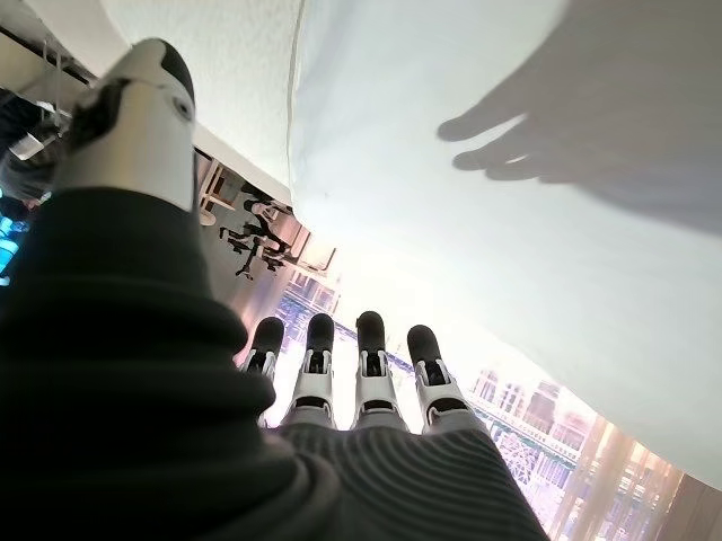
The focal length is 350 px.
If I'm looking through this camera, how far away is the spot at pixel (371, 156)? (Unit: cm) Around 27.2 centimeters.
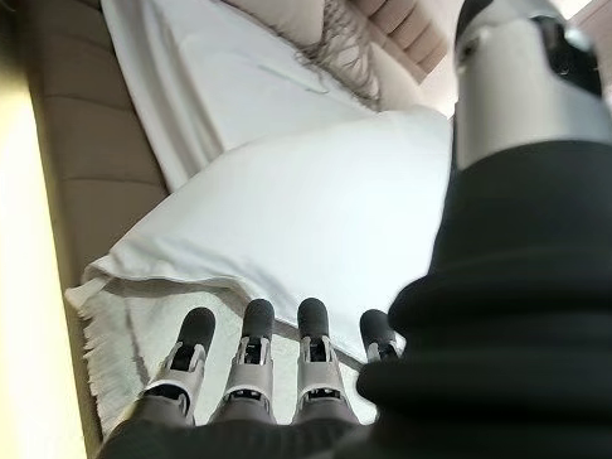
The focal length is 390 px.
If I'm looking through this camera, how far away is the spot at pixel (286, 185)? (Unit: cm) Around 58.1 centimeters.
